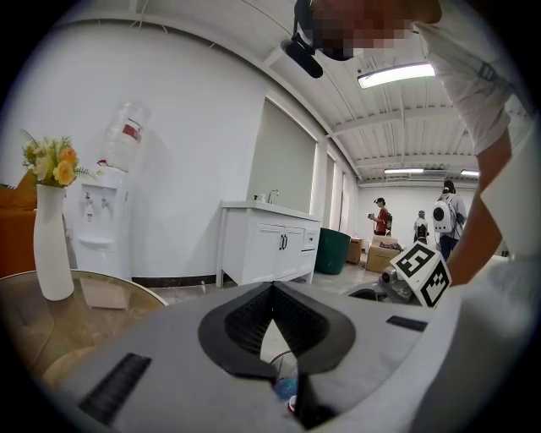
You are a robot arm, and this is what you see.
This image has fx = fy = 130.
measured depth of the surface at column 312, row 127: 2.14 meters
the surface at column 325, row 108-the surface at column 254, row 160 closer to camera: the surface at column 254, row 160
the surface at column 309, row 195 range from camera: 2.33 meters
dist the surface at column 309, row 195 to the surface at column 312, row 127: 1.38 meters
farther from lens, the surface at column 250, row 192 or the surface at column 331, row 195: the surface at column 331, row 195
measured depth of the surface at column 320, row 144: 2.46 meters
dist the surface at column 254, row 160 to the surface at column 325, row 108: 1.96 meters
